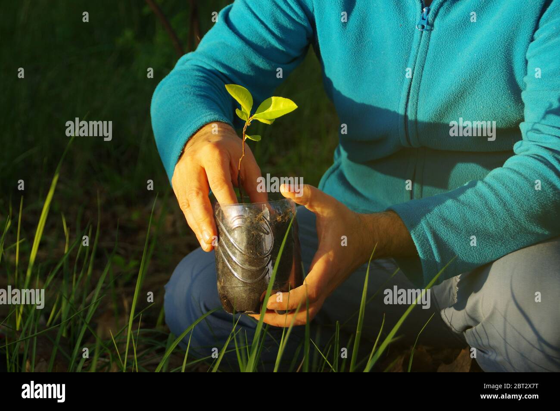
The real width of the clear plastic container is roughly 0.088 metres.
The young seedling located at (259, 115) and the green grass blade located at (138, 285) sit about 0.238 metres from each other.
